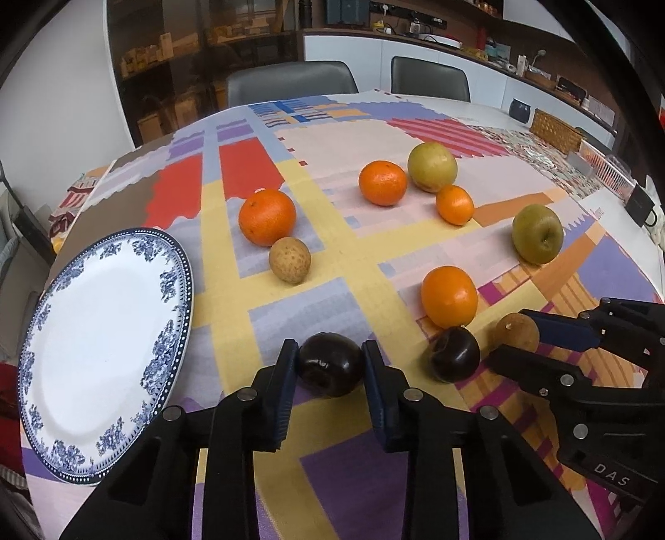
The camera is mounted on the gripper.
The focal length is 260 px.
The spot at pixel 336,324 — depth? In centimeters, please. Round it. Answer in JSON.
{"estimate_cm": 14}

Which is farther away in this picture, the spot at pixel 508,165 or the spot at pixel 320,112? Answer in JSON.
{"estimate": "spot at pixel 320,112"}

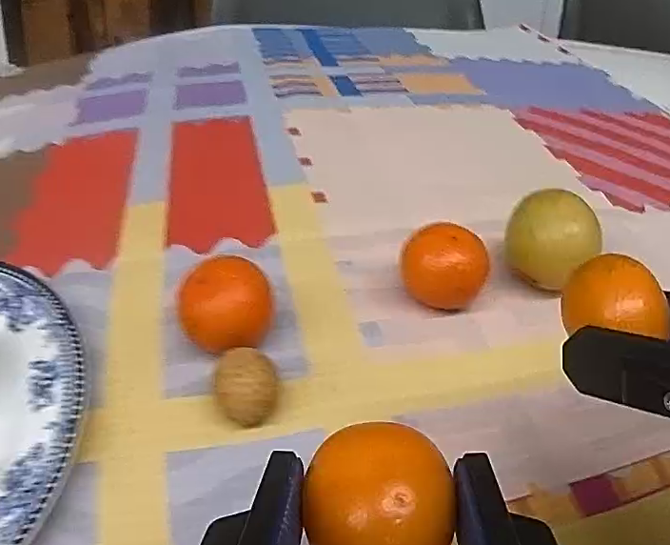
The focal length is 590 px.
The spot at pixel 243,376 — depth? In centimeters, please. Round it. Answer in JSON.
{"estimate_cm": 20}

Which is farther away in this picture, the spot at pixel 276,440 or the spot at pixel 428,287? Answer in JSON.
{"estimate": "spot at pixel 428,287"}

